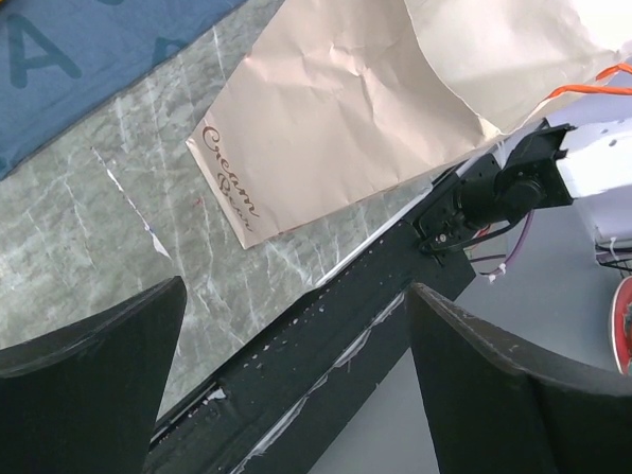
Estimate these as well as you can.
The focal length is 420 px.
How much is the distance from the point at x=162, y=89 to the point at x=524, y=299 in centimeters? About 54.3 cm
Could you estimate how far the point at x=524, y=299 is from the camera in centimeters? About 60.0 cm
Where along the depth axis is the point at x=192, y=442, counting from the camera in centimeters? About 33.4 cm
Please verify whether the lens is less than 4 cm from the point at x=490, y=414. True or false? False
How far back from the lens is the point at x=162, y=89 in centimeters? About 37.4 cm
Say how far the point at x=546, y=338 is from the point at x=192, y=442. Use centimeters. About 52.1 cm
Camera-to-point at x=546, y=338 range in centimeters? About 61.1 cm
